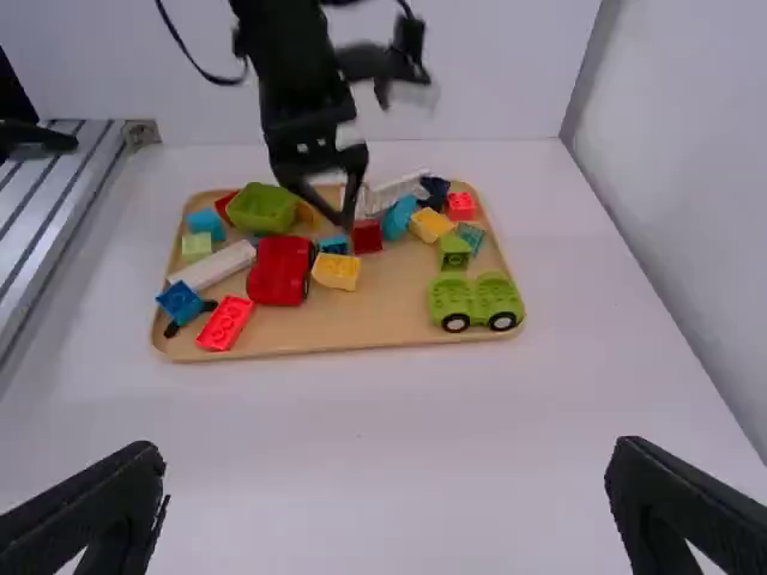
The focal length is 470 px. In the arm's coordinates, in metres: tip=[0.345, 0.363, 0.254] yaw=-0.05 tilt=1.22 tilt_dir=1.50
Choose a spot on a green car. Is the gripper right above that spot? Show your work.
Green car: pixel (461, 302)
Spot straight below the gripper: below the picture
Gap right in the picture ≈ 0.087 m
Gap up in the picture ≈ 0.283 m
Picture right, in the arm's axes = (cos(yaw), sin(yaw)) = (cos(-0.05), sin(-0.05)) = (0.999, -0.050)
Picture up, in the arm's axes = (-sin(yaw), cos(yaw)) = (0.050, 0.999)
Move = gap right * picture right + gap up * picture up = 0.087 * (0.999, -0.050) + 0.283 * (0.050, 0.999) = (0.101, 0.278) m
Target = tip + move = (0.345, 0.363) + (0.101, 0.278) = (0.446, 0.641) m
Length of the move = sqrt(0.101^2 + 0.278^2) = 0.296 m
Lined up (within 0.02 m)? 0.296 >= 0.02, so no
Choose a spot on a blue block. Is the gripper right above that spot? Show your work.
Blue block: pixel (180, 300)
Spot straight below the gripper: below the picture
Gap right in the picture ≈ -0.194 m
Gap up in the picture ≈ 0.277 m
Picture right, in the arm's axes = (cos(yaw), sin(yaw)) = (cos(-0.05), sin(-0.05)) = (0.999, -0.050)
Picture up, in the arm's axes = (-sin(yaw), cos(yaw)) = (0.050, 0.999)
Move = gap right * picture right + gap up * picture up = -0.194 * (0.999, -0.050) + 0.277 * (0.050, 0.999) = (-0.180, 0.286) m
Target = tip + move = (0.345, 0.363) + (-0.180, 0.286) = (0.165, 0.649) m
Length of the move = sqrt((-0.180)^2 + 0.286^2) = 0.338 m
Lined up (within 0.02 m)? 0.338 >= 0.02, so no
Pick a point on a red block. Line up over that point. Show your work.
Red block: pixel (224, 324)
Spot straight below the gripper: below the picture
Gap right in the picture ≈ -0.148 m
Gap up in the picture ≈ 0.258 m
Picture right, in the arm's axes = (cos(yaw), sin(yaw)) = (cos(-0.05), sin(-0.05)) = (0.999, -0.050)
Picture up, in the arm's axes = (-sin(yaw), cos(yaw)) = (0.050, 0.999)
Move = gap right * picture right + gap up * picture up = -0.148 * (0.999, -0.050) + 0.258 * (0.050, 0.999) = (-0.135, 0.265) m
Target = tip + move = (0.345, 0.363) + (-0.135, 0.265) = (0.210, 0.628) m
Length of the move = sqrt((-0.135)^2 + 0.265^2) = 0.297 m
Lined up to begin with (within 0.02 m)? 0.297 >= 0.02, so no
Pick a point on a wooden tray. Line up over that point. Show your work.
Wooden tray: pixel (385, 314)
Spot straight below the gripper: below the picture
Gap right in the picture ≈ 0.011 m
Gap up in the picture ≈ 0.288 m
Picture right, in the arm's axes = (cos(yaw), sin(yaw)) = (cos(-0.05), sin(-0.05)) = (0.999, -0.050)
Picture up, in the arm's axes = (-sin(yaw), cos(yaw)) = (0.050, 0.999)
Move = gap right * picture right + gap up * picture up = 0.011 * (0.999, -0.050) + 0.288 * (0.050, 0.999) = (0.025, 0.287) m
Target = tip + move = (0.345, 0.363) + (0.025, 0.287) = (0.370, 0.650) m
Length of the move = sqrt(0.025^2 + 0.287^2) = 0.288 m
Lined up to begin with (within 0.02 m)? 0.288 >= 0.02, so no
